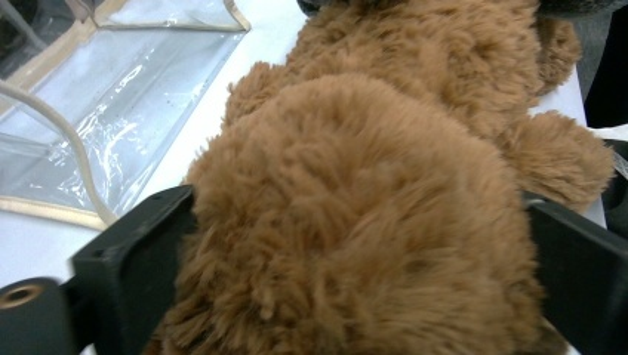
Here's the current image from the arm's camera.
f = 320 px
lens-to-point at <591, 159> distance (m) = 0.128
the point at <490, 185> observed depth (m) = 0.077
the point at <436, 210> depth estimate (m) = 0.071
the point at <148, 314> depth estimate (m) = 0.066
the point at <436, 210> to the point at <591, 159> straight line (m) = 0.103
the point at <74, 332> distance from lens (m) = 0.052
the point at <471, 271> depth from viewpoint (m) = 0.069
the point at <585, 227> camera distance (m) = 0.071
